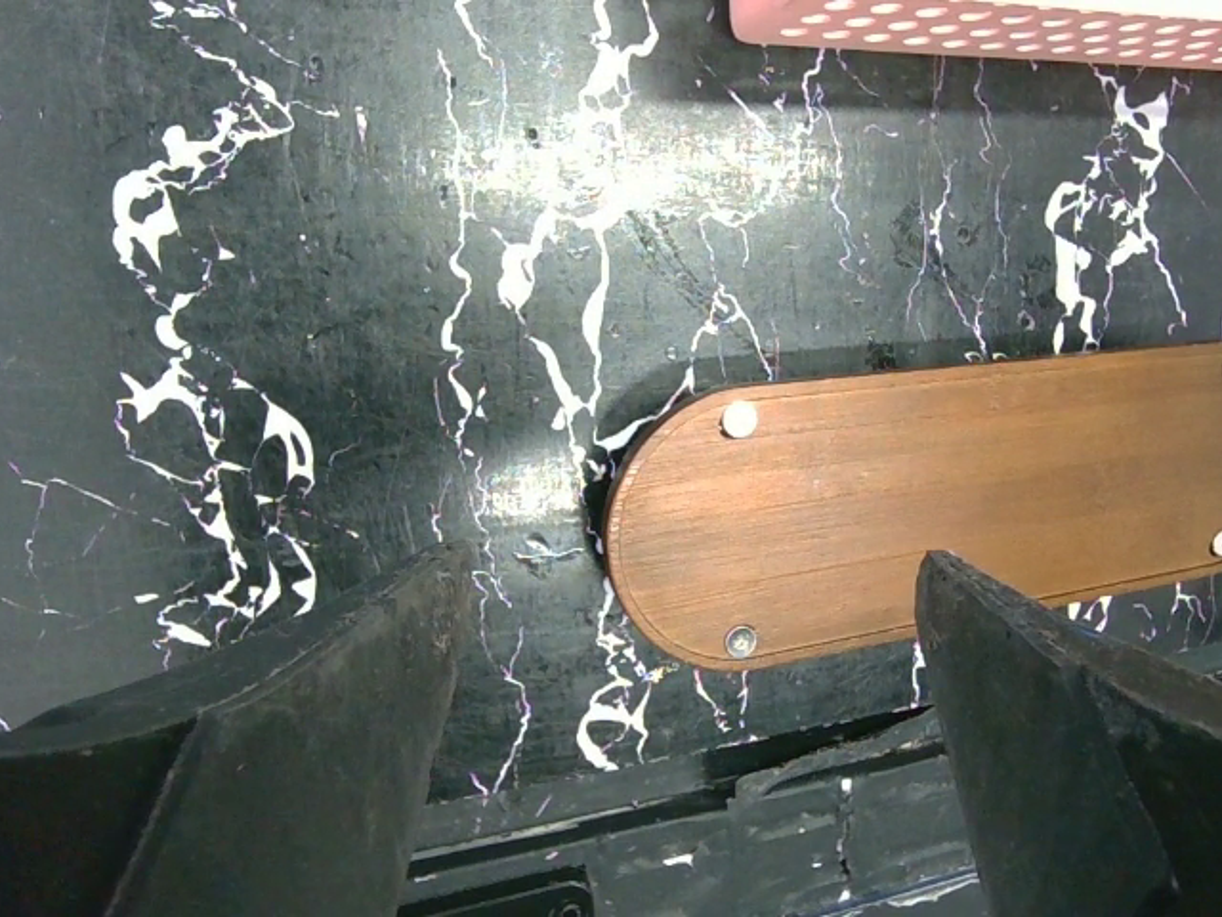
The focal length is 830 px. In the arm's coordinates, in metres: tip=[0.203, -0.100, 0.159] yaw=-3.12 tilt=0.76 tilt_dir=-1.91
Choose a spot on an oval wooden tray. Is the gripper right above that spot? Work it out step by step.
Oval wooden tray: at (1064, 467)
Going straight down, the gripper lands at: (562, 445)
Offset right in the image ≈ 0.190 m
Offset up in the image ≈ -0.012 m
Image right, in the arm's axes = (cos(yaw), sin(yaw)) = (cos(-3.12), sin(-3.12)) = (-1.000, -0.022)
Image up, in the arm's axes = (-sin(yaw), cos(yaw)) = (0.022, -1.000)
Move = offset right * image right + offset up * image up = 0.190 * (-1.000, -0.022) + (-0.012) * (0.022, -1.000) = (-0.190, 0.008) m
Goal = tip + move = (0.203, -0.100) + (-0.190, 0.008) = (0.013, -0.092) m
Length of the move = sqrt((-0.190)^2 + 0.008^2) = 0.190 m
Lined up (within 0.02 m)? 0.190 >= 0.02, so no
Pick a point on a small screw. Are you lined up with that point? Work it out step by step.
Small screw: at (743, 639)
Going straight down, the gripper lands at: (562, 445)
Offset right in the image ≈ 0.058 m
Offset up in the image ≈ -0.067 m
Image right, in the arm's axes = (cos(yaw), sin(yaw)) = (cos(-3.12), sin(-3.12)) = (-1.000, -0.022)
Image up, in the arm's axes = (-sin(yaw), cos(yaw)) = (0.022, -1.000)
Move = offset right * image right + offset up * image up = 0.058 * (-1.000, -0.022) + (-0.067) * (0.022, -1.000) = (-0.059, 0.066) m
Goal = tip + move = (0.203, -0.100) + (-0.059, 0.066) = (0.144, -0.034) m
Length of the move = sqrt((-0.059)^2 + 0.066^2) = 0.089 m
Lined up (within 0.02 m)? 0.089 >= 0.02, so no
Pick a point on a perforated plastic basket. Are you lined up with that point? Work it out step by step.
Perforated plastic basket: at (1198, 42)
Going straight down, the gripper lands at: (562, 445)
Offset right in the image ≈ 0.218 m
Offset up in the image ≈ 0.140 m
Image right, in the arm's axes = (cos(yaw), sin(yaw)) = (cos(-3.12), sin(-3.12)) = (-1.000, -0.022)
Image up, in the arm's axes = (-sin(yaw), cos(yaw)) = (0.022, -1.000)
Move = offset right * image right + offset up * image up = 0.218 * (-1.000, -0.022) + 0.140 * (0.022, -1.000) = (-0.215, -0.145) m
Goal = tip + move = (0.203, -0.100) + (-0.215, -0.145) = (-0.012, -0.245) m
Length of the move = sqrt((-0.215)^2 + (-0.145)^2) = 0.259 m
Lined up (within 0.02 m)? 0.259 >= 0.02, so no
